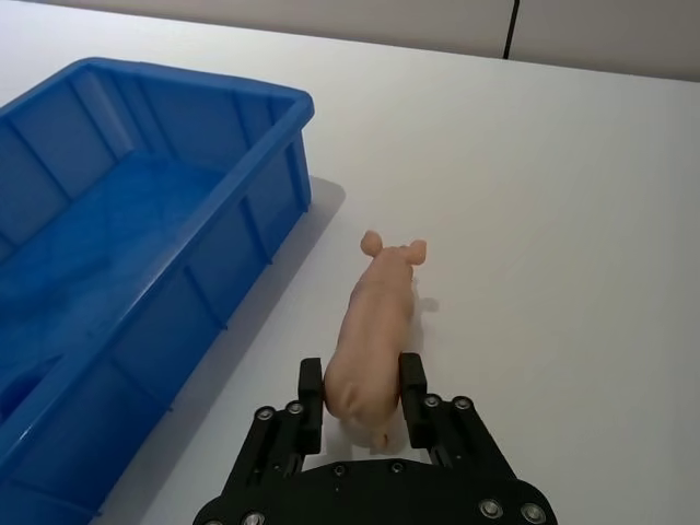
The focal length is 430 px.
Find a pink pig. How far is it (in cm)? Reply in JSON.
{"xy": [361, 382], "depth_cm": 16.3}
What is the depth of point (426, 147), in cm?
31.6
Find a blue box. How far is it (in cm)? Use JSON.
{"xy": [154, 181], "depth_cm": 30.6}
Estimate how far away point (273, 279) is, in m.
0.247
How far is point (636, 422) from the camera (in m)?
0.182
